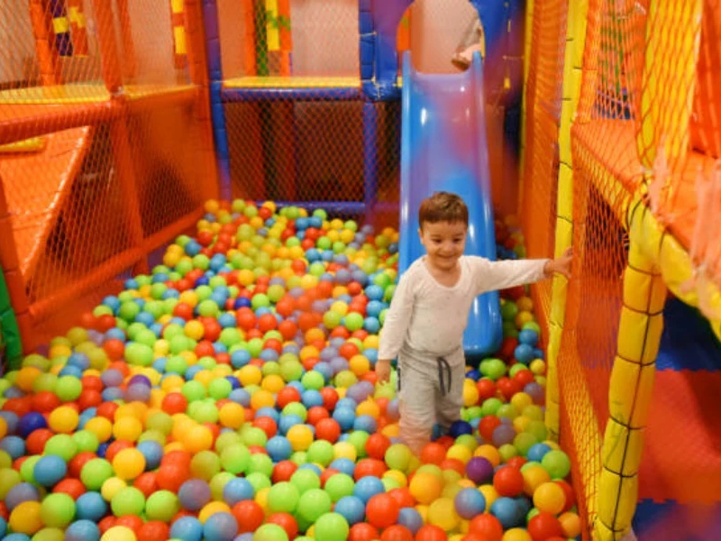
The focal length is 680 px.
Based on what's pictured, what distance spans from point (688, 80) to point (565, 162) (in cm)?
87

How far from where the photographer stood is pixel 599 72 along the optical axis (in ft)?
7.43

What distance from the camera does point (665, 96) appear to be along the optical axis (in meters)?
1.27

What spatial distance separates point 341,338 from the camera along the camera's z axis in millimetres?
3116

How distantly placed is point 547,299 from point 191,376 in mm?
1523

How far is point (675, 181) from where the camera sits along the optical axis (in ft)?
3.42

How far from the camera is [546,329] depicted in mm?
2806

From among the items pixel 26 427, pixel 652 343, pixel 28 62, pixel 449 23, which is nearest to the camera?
pixel 652 343

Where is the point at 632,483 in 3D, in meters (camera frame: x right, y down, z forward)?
(0.55, 0.43, 1.39)

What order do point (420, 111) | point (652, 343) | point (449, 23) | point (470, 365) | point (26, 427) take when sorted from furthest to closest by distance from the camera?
point (449, 23) > point (420, 111) > point (470, 365) > point (26, 427) > point (652, 343)

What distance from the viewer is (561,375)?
7.21ft

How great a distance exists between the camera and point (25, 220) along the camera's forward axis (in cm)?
308

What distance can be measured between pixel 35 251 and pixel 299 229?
189 centimetres

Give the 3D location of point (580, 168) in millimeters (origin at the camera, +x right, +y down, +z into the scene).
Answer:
(622, -289, 1928)

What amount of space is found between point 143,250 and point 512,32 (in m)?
2.60

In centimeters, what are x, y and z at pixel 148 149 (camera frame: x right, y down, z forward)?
(-124, -71, 392)

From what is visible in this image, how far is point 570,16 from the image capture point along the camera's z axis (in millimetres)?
1940

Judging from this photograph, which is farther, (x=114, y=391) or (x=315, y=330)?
(x=315, y=330)

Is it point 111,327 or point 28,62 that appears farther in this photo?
point 28,62

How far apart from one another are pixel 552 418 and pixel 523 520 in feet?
1.35

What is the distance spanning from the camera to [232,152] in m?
5.13

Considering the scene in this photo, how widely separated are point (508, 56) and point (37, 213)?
290 centimetres

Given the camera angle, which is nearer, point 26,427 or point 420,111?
point 26,427
